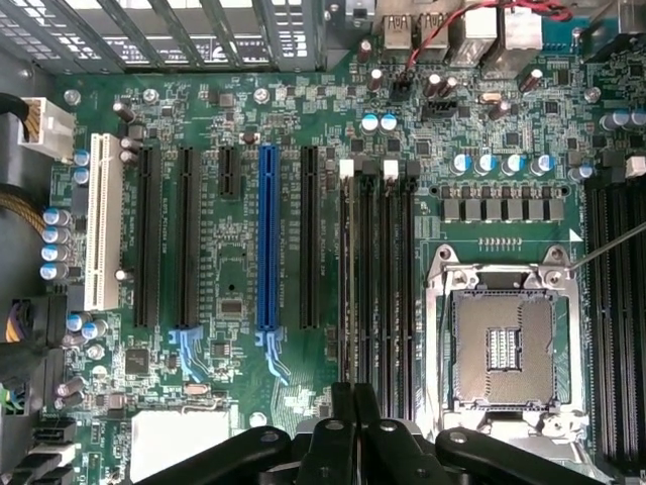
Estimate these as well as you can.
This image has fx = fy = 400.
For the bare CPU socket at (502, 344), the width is 4.7 cm.
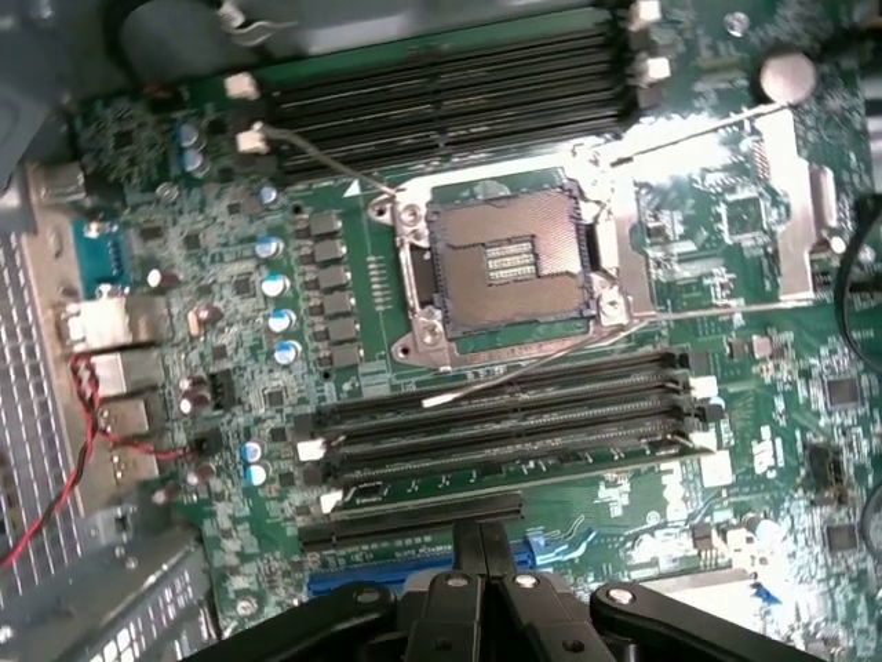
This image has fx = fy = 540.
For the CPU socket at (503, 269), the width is 5.9 cm.
